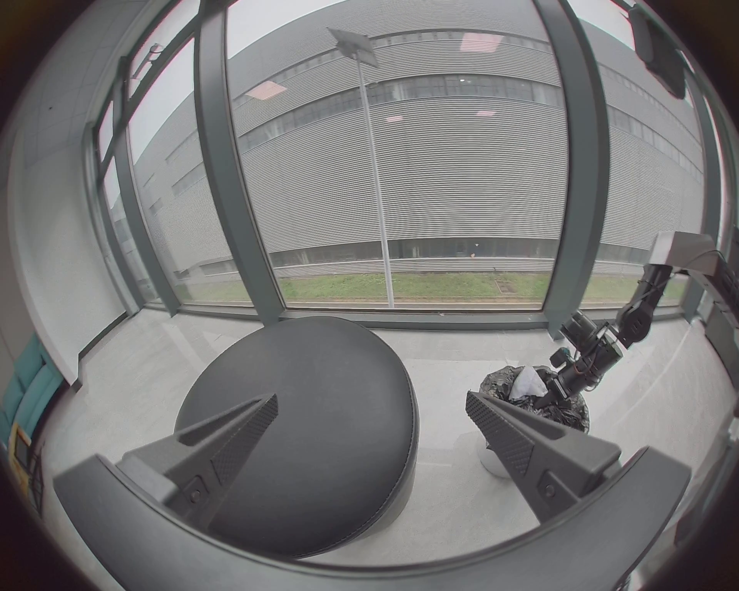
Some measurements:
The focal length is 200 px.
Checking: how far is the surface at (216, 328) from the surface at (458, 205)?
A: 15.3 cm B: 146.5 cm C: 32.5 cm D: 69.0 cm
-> B
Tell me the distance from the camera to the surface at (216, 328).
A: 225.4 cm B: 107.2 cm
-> B
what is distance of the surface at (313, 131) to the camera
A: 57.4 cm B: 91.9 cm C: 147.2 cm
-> A
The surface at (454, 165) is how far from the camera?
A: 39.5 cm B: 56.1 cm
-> B
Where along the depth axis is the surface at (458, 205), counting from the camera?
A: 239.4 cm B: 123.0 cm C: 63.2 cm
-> C
